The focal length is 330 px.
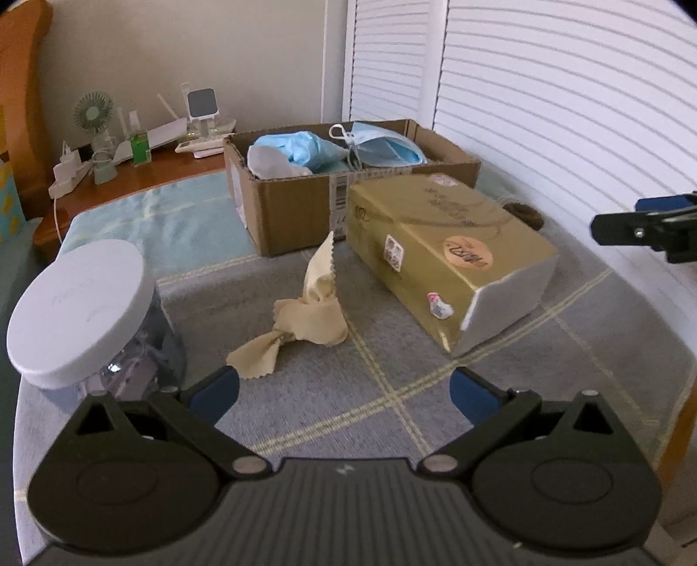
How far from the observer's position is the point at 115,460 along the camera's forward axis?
0.164 ft

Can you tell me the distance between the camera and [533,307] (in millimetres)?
213

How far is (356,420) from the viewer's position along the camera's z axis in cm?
16.1

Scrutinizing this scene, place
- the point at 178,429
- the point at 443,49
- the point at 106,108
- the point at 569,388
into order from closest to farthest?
the point at 178,429 < the point at 569,388 < the point at 443,49 < the point at 106,108

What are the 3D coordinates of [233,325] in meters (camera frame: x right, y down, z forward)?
(-0.073, 0.022, 0.204)

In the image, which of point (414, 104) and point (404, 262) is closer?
point (404, 262)

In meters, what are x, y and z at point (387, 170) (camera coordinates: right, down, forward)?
(0.033, -0.097, 0.243)

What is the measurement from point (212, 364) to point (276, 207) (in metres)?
0.12

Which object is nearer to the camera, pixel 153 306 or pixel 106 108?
pixel 153 306

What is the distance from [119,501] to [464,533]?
61 mm

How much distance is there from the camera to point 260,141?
11.20 inches

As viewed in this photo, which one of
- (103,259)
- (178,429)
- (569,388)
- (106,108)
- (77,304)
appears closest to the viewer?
(178,429)

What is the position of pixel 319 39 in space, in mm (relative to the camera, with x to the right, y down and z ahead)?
(-73, -734, 726)

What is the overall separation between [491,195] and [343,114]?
70.5 centimetres

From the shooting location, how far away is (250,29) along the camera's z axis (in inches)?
24.97

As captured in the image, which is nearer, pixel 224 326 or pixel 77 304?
pixel 77 304

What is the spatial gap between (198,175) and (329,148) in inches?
8.65

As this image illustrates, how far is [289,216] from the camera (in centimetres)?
23.4

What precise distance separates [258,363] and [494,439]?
141 millimetres

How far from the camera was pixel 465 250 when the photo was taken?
170 millimetres

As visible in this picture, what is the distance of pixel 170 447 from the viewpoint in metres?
0.06

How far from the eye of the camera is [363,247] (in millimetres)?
242

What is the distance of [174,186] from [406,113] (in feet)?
1.67
